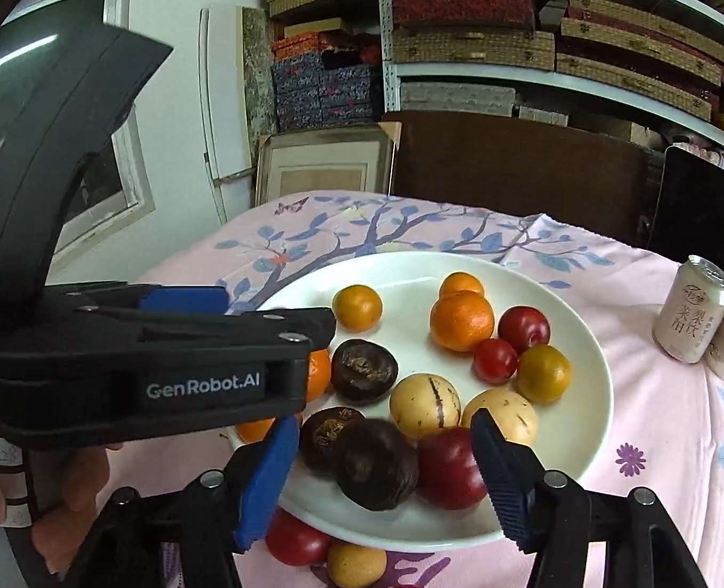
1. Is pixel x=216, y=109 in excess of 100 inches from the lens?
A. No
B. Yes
A
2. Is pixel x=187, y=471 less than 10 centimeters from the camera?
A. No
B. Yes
A
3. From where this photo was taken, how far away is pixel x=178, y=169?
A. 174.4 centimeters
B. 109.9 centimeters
B
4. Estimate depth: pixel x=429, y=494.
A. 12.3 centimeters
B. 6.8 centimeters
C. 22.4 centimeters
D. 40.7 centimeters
A
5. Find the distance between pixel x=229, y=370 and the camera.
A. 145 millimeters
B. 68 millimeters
B
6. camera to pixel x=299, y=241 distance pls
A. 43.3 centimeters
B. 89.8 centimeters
A
